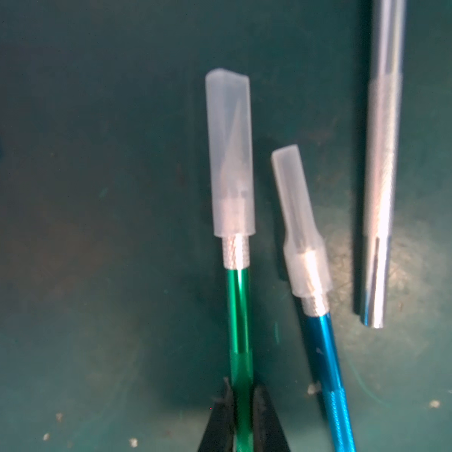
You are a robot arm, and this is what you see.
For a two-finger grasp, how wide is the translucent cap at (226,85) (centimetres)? Somewhere near 1.2 cm.
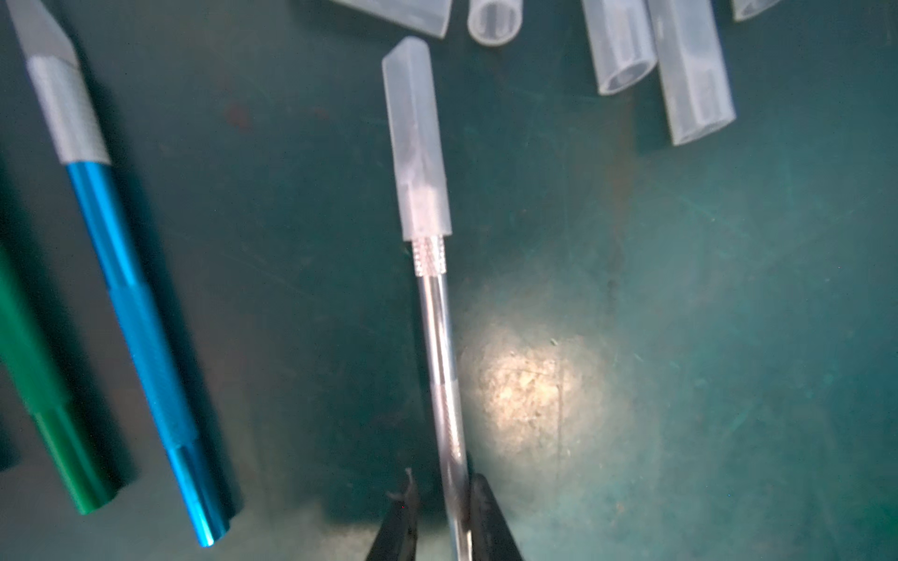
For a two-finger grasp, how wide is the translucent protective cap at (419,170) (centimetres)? Somewhere near 1.2 cm.
